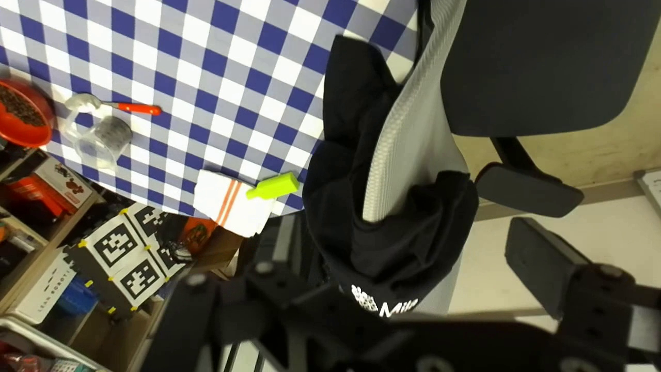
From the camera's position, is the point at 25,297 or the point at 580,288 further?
the point at 25,297

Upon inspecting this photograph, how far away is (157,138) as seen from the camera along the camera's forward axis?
0.82m

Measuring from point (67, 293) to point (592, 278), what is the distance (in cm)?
215.3

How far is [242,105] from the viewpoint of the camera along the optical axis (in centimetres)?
72.7

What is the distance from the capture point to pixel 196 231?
1.90 m

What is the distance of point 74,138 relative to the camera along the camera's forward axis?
84.6 cm

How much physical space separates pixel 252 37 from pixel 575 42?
0.69 m

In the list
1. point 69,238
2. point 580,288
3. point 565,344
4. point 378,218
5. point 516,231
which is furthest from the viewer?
point 69,238

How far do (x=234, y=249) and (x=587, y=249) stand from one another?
1594 millimetres

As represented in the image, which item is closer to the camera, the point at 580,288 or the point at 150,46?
the point at 580,288

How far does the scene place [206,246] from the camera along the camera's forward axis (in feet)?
6.73

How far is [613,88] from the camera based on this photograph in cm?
88.8

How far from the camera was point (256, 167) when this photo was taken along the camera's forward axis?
2.739 feet

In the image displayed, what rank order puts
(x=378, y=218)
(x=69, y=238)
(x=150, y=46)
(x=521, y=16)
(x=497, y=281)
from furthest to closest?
(x=69, y=238) → (x=497, y=281) → (x=521, y=16) → (x=150, y=46) → (x=378, y=218)

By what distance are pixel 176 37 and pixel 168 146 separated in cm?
26.3

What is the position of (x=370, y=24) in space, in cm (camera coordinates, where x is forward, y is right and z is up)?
(58.1, 6.1, 24.9)

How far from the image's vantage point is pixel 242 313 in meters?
0.11

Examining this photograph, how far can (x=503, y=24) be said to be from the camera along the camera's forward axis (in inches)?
31.14

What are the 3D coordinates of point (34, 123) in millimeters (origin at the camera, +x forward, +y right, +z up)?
(826, -645, 136)

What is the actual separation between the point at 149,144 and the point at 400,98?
690mm

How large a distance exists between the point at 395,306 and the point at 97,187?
216.0 centimetres

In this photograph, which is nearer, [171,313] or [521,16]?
[171,313]

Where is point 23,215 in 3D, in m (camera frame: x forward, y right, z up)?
(1.792, -1.451, -0.139)
